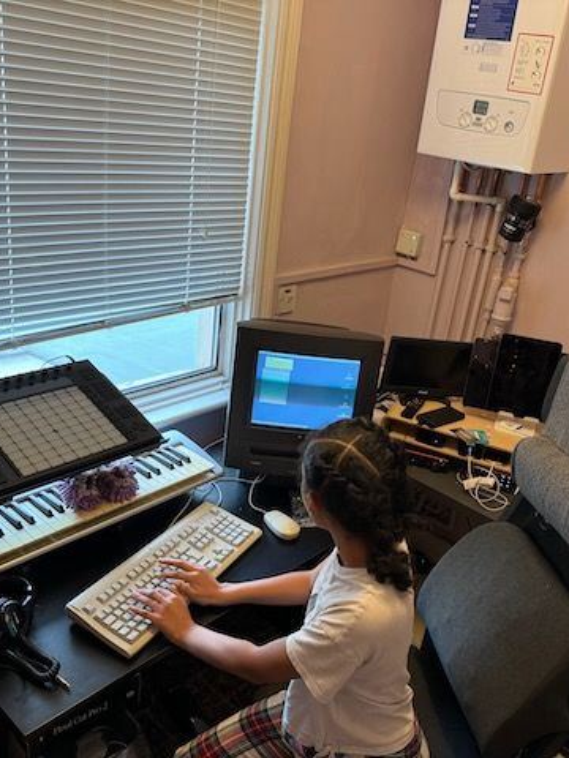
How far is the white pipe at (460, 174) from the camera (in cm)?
230.3
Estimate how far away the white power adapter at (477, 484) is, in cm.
198.7
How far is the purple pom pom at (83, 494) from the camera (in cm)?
143.8
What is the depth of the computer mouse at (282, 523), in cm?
162.1
